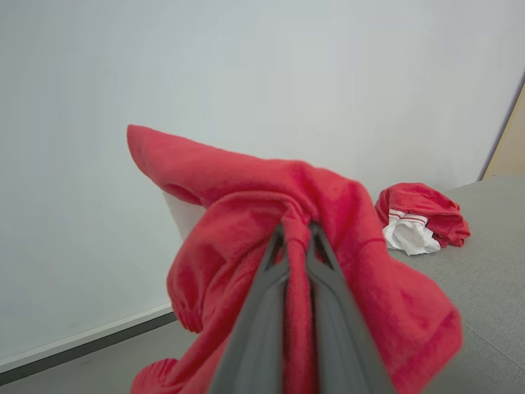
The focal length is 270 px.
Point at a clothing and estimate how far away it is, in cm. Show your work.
Pixel: (412, 198)
Edge pixels: (379, 196), (468, 229)
Span in pixels = sqrt((468 - 379)^2 + (229 - 196)^2) = 95 px
True span ≈ 19.5 cm
Depth = focal length * true span / span in pixels = 270 * 19.5 / 95 = 55.4 cm
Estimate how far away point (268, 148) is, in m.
0.67
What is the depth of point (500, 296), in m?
0.44
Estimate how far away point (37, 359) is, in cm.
55.5
